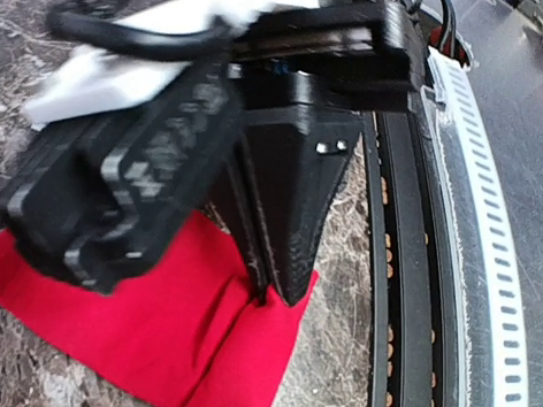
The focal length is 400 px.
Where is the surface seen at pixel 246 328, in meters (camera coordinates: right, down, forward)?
(-0.009, 0.048, 0.146)

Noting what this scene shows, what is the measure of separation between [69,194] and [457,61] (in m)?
0.390

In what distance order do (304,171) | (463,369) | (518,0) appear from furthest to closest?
(518,0) → (463,369) → (304,171)

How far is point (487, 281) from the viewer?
0.715 ft

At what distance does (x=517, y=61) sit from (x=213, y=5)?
50.7 cm

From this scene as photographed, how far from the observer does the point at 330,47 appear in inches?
4.03

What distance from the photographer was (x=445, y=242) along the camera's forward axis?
0.730 ft

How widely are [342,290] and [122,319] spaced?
0.330 feet

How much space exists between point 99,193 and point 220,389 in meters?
0.100

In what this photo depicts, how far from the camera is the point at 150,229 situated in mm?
61

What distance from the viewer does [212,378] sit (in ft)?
0.440

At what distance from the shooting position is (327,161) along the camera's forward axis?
14.6 centimetres

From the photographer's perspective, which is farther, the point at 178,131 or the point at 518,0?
the point at 518,0

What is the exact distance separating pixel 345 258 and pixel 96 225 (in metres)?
0.150

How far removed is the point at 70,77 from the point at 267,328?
0.113 metres

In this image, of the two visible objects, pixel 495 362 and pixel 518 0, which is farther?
pixel 518 0

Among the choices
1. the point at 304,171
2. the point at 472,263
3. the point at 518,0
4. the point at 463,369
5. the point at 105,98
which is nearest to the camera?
the point at 105,98

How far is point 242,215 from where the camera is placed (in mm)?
132

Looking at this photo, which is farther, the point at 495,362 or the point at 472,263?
the point at 472,263

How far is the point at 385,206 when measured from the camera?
223mm

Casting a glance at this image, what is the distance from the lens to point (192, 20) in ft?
0.219

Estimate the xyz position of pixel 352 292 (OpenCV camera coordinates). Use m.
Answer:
(0.039, 0.042, 0.184)

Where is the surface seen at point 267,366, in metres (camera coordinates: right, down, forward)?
(-0.001, 0.061, 0.140)
